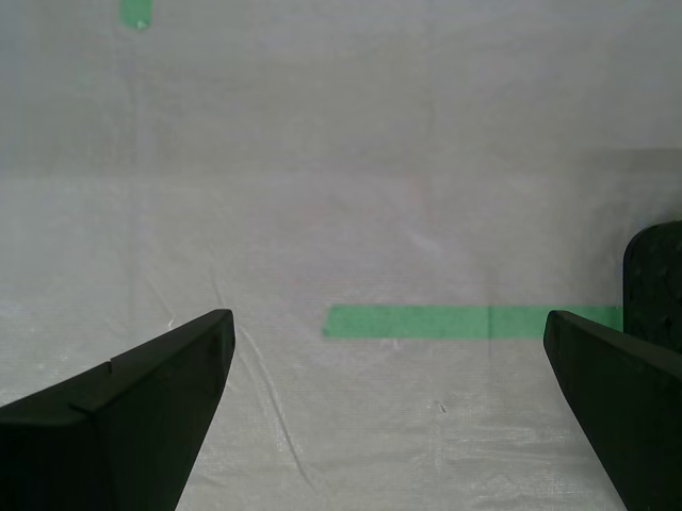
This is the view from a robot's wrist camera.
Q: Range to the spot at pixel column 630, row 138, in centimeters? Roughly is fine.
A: around 24 centimeters
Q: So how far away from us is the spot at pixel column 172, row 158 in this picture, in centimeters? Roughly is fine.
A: around 24 centimeters
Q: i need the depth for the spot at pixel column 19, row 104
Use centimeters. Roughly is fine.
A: around 24 centimeters
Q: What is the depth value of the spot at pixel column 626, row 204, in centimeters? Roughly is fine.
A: around 24 centimeters
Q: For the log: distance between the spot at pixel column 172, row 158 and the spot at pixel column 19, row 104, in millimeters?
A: around 97 millimeters
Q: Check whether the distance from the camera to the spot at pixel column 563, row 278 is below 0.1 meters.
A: no
